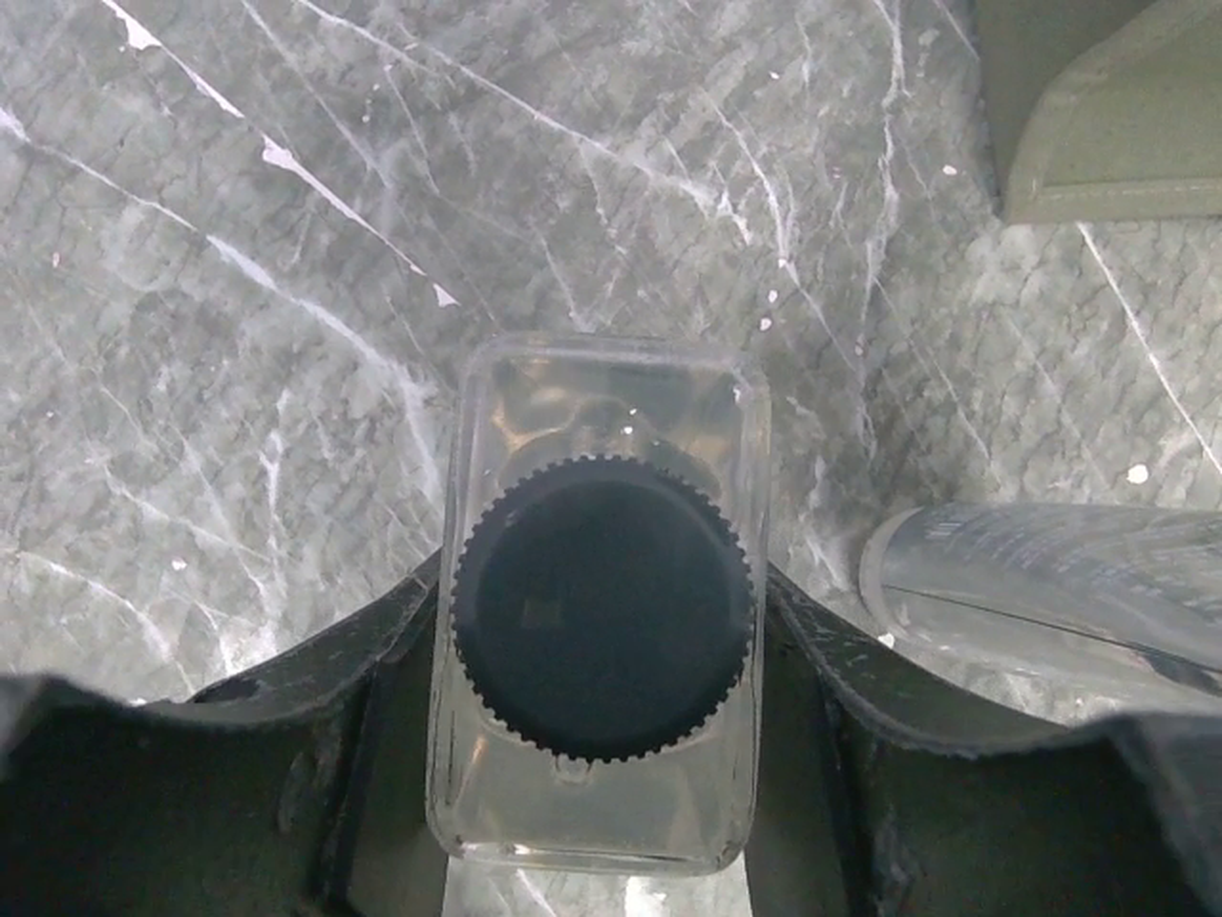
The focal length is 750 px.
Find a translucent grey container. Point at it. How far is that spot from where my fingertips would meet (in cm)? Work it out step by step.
Where the fingertips would meet: pixel (615, 558), depth ≈ 14.9 cm
Translucent grey container: pixel (680, 409), depth ≈ 10.6 cm
Forward = object depth − fingertip depth = 10.6 − 14.9 = -4.3 cm
Right of the fingertips ≈ 0.9 cm
Down from the fingertips ≈ -2.6 cm
Straight-line distance = √(forward² + right² + down²) = √((-4.3)² + 0.9² + (-2.6)²) = 5.1 cm
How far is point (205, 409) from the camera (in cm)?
26.6
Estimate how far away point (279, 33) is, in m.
0.28
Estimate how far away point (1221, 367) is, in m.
0.27
